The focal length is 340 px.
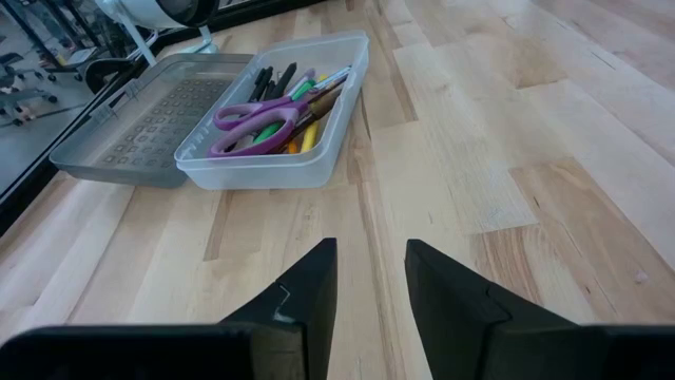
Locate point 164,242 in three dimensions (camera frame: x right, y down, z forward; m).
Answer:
(-0.140, 0.039, 0.270)

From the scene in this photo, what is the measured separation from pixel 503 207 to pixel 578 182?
0.050m

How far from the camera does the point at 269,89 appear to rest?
0.370 metres

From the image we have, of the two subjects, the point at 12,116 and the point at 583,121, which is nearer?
the point at 583,121

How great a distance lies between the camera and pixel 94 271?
26.7cm

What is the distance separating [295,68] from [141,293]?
284 millimetres

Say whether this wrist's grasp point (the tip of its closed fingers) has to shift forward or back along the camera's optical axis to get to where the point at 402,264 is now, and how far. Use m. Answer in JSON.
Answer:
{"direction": "forward", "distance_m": 0.100}

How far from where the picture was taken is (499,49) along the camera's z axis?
31.9cm

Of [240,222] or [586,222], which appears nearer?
[586,222]

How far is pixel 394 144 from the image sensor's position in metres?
0.274

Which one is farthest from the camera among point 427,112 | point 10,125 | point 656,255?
point 10,125

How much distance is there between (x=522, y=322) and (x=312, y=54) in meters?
0.397

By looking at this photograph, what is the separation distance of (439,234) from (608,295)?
0.089 metres

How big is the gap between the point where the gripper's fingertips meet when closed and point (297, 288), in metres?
0.043

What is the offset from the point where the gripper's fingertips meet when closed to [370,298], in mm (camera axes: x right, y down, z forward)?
(8, 42, 90)

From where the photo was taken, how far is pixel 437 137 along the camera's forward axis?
268mm

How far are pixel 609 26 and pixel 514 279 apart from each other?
280 millimetres

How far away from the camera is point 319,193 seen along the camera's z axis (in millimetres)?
260

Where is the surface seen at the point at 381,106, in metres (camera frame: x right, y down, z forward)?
(0.036, -0.078, 0.306)

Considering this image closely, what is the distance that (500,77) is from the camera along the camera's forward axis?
0.294 metres

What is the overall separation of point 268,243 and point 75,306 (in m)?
0.152

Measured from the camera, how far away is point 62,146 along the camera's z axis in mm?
328

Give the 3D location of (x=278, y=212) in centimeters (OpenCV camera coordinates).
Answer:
(-4.7, 1.5, 26.0)

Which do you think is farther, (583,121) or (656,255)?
(583,121)

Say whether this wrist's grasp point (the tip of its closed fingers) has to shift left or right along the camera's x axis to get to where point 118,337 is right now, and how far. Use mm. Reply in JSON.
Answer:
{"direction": "left", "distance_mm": 33}

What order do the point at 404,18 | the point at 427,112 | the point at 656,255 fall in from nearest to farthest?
the point at 656,255, the point at 427,112, the point at 404,18

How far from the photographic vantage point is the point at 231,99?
13.58 inches
